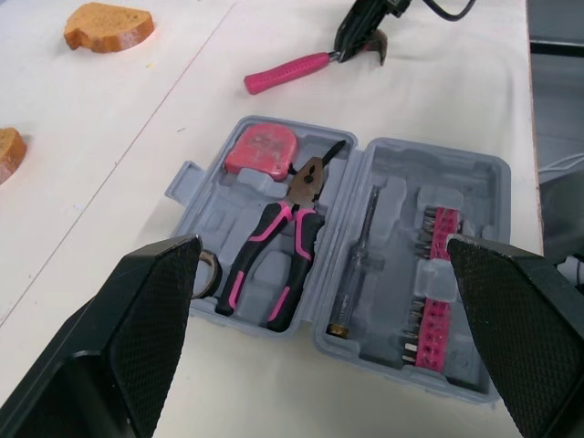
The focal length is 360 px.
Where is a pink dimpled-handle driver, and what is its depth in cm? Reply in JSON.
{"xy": [258, 82], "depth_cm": 40.2}
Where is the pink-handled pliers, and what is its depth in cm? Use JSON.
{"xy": [297, 207], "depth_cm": 30.4}
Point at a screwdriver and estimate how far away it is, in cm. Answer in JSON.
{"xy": [359, 260], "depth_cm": 27.4}
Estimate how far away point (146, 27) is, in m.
0.485
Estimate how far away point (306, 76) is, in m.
0.418
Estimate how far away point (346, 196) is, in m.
0.299
